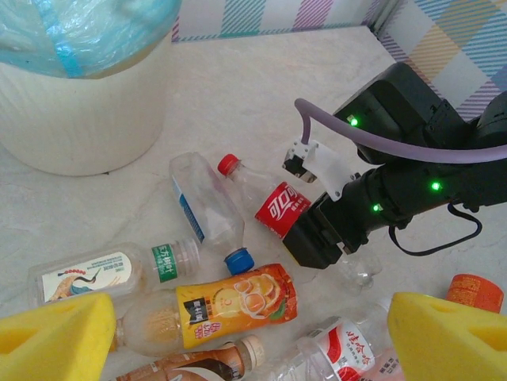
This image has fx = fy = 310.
Prompt: If the white-labelled bottle at pixel (104, 274) slid sideways at a constant speed, which way, right or left, would get it out of the photo later?
A) left
B) right
Response: B

Prompt: Working leftmost-first in the camera view, which should be grasped before the other, the orange-labelled bottle at pixel (238, 302) or the white-labelled bottle at pixel (104, 274)?
A) the white-labelled bottle
B) the orange-labelled bottle
Response: A

